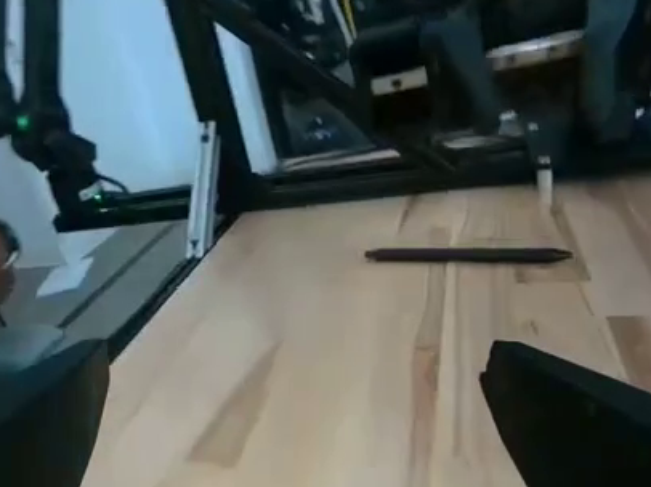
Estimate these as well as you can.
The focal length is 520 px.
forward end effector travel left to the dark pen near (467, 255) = 27 cm
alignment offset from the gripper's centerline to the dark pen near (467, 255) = 15 cm right, then 7 cm down
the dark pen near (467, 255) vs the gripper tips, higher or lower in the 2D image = higher
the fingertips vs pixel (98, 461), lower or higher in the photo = higher
